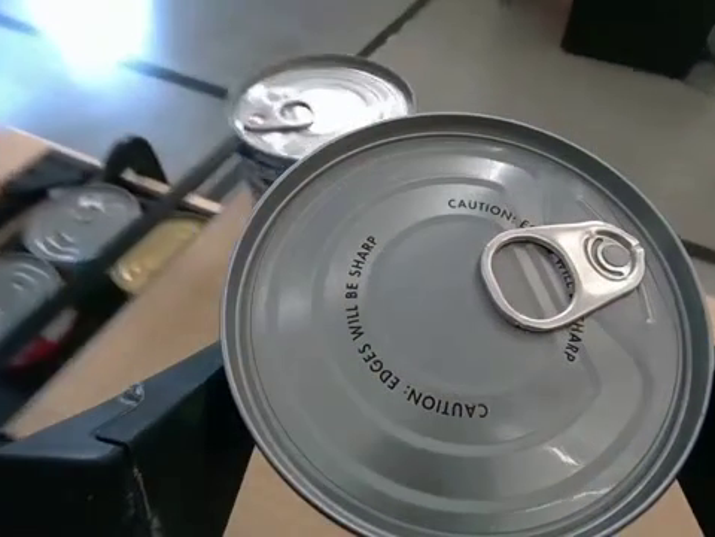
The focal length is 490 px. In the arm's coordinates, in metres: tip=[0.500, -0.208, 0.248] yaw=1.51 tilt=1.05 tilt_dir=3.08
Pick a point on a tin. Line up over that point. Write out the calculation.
Tin: at (462, 322)
Spot straight below the gripper: (463, 349)
Gap right in the image ≈ -0.003 m
Gap up in the image ≈ -0.009 m (measured parallel to the ground, though from here the point appears above the landing spot)
Image right, in the arm's axes = (cos(yaw), sin(yaw)) = (cos(1.51), sin(1.51)) = (0.061, 0.998)
Image up, in the arm's axes = (-sin(yaw), cos(yaw)) = (-0.998, 0.061)
Move = gap right × image right + gap up × image up = -0.003 × (0.061, 0.998) + (-0.009) × (-0.998, 0.061) = (0.009, -0.004) m
Target = tip + move = (0.500, -0.208) + (0.009, -0.004) = (0.509, -0.212) m
Distance to move = √(0.009² + (-0.004)²) = 0.010 m
Lined up already (within 0.02 m)? 0.010 < 0.02, so yes
